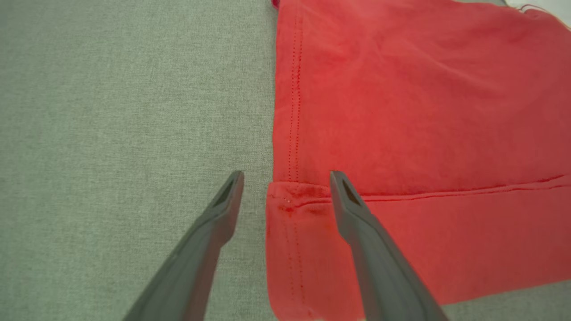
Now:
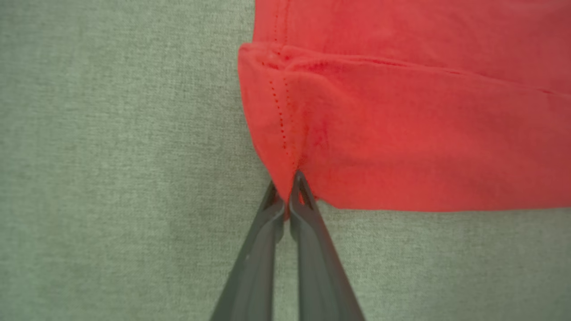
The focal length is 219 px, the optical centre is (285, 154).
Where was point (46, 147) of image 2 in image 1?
[126, 267]
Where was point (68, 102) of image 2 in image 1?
[141, 232]
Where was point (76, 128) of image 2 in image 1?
[148, 252]
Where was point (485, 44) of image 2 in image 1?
[459, 151]
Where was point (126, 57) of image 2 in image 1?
[181, 195]
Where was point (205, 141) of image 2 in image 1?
[242, 257]
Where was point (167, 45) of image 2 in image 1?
[211, 184]
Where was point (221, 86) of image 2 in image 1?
[252, 213]
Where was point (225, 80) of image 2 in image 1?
[254, 208]
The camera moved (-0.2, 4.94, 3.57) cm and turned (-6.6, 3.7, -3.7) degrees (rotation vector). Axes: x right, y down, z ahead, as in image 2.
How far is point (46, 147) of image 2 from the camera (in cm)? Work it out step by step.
Same point in image 1: (126, 267)
Lens distortion: too large to triangulate
Depth ≈ 9.0 cm
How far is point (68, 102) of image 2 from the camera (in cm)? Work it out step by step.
Same point in image 1: (141, 232)
Lens distortion: too large to triangulate
Depth ≈ 9.2 cm
